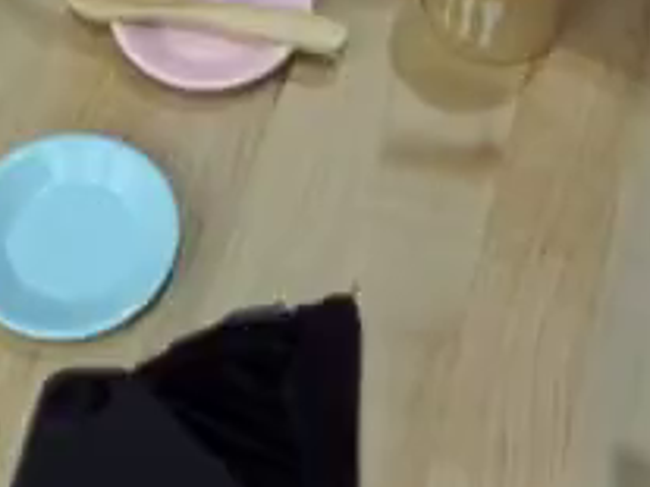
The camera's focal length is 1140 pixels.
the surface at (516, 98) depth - 44.3 cm.
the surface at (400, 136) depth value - 43.8 cm.
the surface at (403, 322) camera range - 41.0 cm.
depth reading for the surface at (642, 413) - 39.7 cm.
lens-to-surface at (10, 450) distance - 39.5 cm.
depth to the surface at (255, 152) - 43.5 cm.
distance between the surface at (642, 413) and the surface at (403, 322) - 9.0 cm.
